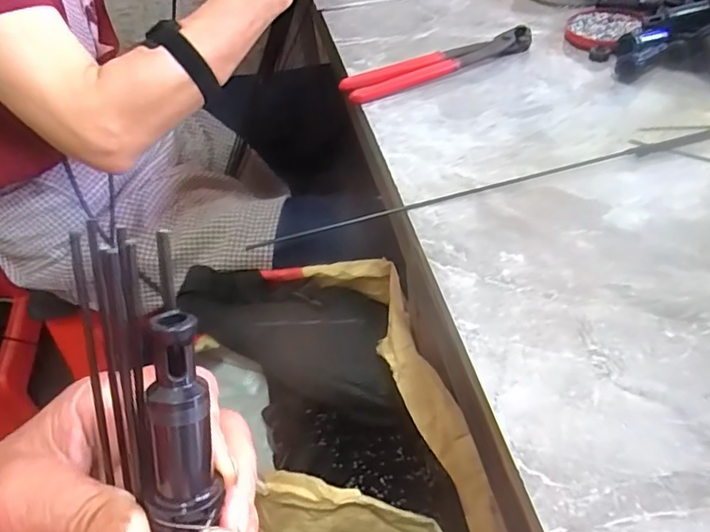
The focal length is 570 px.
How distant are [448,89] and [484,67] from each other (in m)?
0.053

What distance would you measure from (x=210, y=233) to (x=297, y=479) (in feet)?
1.024

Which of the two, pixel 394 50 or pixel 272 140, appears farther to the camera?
pixel 272 140

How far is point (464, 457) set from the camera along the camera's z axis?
0.499 metres

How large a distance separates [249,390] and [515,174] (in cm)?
43.1

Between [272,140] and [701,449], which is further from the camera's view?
[272,140]

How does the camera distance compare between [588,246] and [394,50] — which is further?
[394,50]

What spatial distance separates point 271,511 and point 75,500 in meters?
0.348

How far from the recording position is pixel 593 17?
24.04 inches

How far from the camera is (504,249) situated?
0.383m

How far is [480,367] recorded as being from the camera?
318 mm

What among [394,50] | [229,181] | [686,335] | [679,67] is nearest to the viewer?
[686,335]

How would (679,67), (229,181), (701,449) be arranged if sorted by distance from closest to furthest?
(701,449) → (679,67) → (229,181)

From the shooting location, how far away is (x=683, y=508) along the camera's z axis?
255 mm

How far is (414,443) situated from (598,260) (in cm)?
29.5

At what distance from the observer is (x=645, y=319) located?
1.088 feet

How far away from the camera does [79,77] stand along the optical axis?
1.579ft

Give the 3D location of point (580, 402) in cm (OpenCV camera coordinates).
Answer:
(11.8, 7.1, 29.7)

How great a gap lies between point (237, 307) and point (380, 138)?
0.256 meters

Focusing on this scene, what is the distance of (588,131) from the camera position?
1.569 ft

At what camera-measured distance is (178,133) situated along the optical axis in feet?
2.637

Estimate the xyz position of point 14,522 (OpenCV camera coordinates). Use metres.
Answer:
(-0.110, 0.083, 0.184)

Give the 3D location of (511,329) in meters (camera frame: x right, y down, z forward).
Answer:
(0.092, 0.038, 0.335)
